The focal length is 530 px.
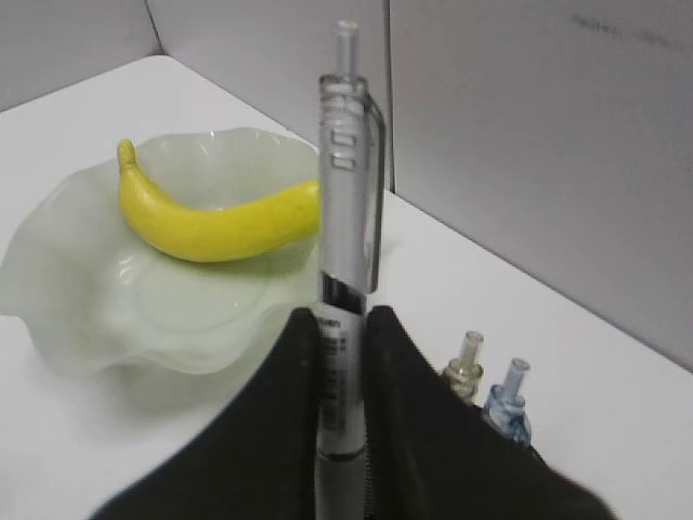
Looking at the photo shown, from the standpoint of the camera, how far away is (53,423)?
0.278m

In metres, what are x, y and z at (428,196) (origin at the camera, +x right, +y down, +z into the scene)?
(0.060, -0.033, 0.399)

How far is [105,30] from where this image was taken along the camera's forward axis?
62.1cm

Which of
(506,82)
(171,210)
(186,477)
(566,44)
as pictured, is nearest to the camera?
(186,477)

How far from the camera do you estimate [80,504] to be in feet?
0.807

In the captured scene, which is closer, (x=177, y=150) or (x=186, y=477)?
(x=186, y=477)

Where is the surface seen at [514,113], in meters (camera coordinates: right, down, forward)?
(0.094, -0.072, 0.301)

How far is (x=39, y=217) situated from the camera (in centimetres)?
36.4

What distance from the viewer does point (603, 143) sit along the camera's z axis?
10.59 inches

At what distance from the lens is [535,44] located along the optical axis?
270 mm

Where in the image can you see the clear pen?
[348, 271]

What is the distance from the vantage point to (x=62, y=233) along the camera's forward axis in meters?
0.368

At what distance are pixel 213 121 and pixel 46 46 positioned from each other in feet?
0.751

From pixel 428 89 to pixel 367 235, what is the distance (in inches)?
9.96

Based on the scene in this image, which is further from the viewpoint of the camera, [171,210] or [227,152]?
[227,152]

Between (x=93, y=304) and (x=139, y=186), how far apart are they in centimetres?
8.7

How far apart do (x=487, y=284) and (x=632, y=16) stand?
0.572 feet

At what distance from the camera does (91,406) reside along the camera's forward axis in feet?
0.927
